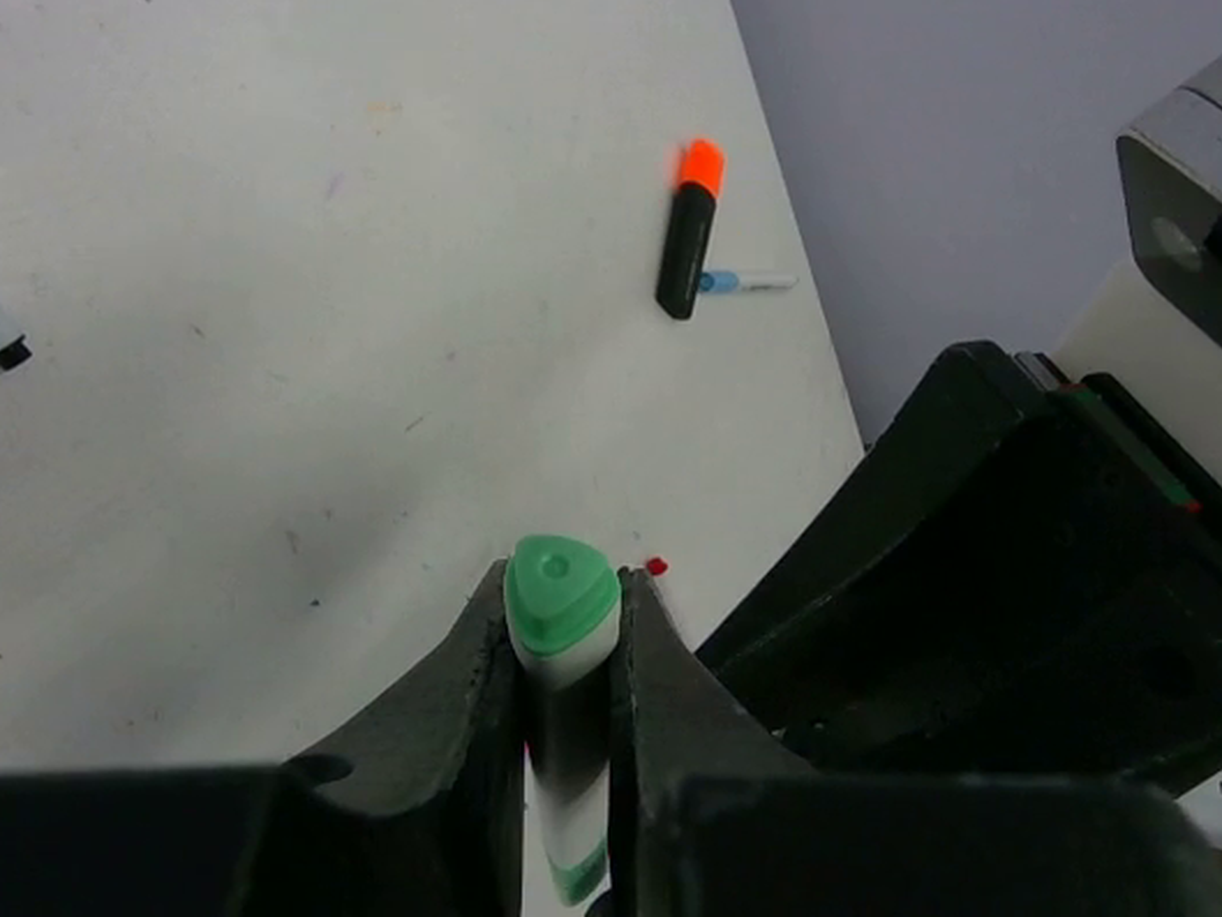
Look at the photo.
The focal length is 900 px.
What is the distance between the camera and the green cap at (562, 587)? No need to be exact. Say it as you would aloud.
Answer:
Ten centimetres.
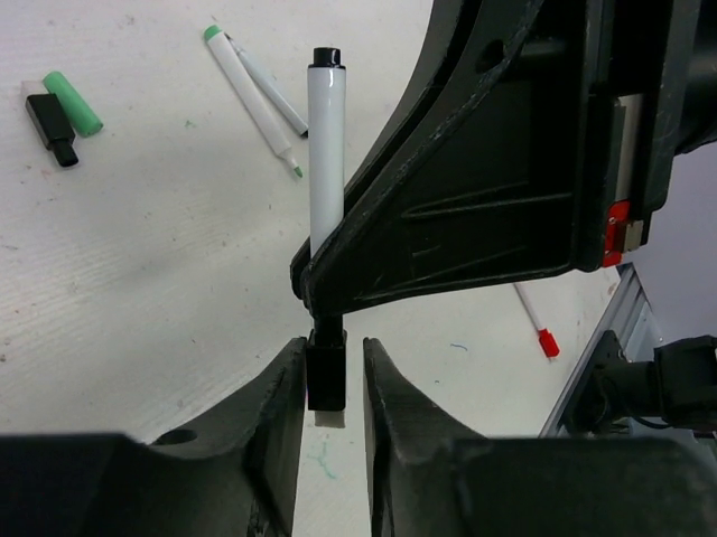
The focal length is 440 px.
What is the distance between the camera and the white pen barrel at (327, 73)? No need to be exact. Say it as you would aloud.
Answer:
Eleven centimetres.
